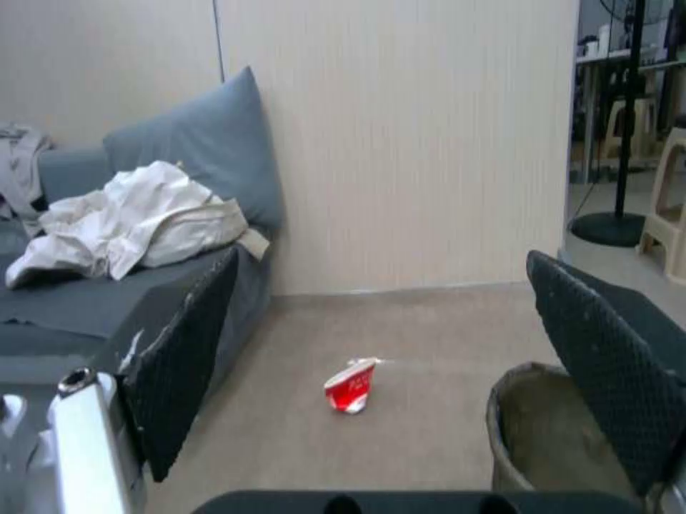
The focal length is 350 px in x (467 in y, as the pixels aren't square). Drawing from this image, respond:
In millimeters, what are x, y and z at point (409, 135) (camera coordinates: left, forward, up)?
(-257, 1346, 360)

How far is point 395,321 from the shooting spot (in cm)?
128.3

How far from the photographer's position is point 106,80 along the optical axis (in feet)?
4.592

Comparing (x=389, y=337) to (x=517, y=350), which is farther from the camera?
(x=389, y=337)

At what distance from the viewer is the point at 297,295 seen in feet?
5.023

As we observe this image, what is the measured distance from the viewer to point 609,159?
11.276ft

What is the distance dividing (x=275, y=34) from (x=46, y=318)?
99.2 cm

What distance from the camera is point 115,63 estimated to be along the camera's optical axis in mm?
1382

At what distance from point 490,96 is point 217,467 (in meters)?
1.260

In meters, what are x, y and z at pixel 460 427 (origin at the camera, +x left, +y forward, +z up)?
(-0.284, 0.846, -0.303)

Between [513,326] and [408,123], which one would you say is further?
[408,123]

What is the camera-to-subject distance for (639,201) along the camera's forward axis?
209.4 cm

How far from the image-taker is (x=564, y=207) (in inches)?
53.22

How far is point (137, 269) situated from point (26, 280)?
277mm

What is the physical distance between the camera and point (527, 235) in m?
1.389

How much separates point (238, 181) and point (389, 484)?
91.7cm

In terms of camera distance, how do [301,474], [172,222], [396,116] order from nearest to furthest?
[301,474]
[172,222]
[396,116]
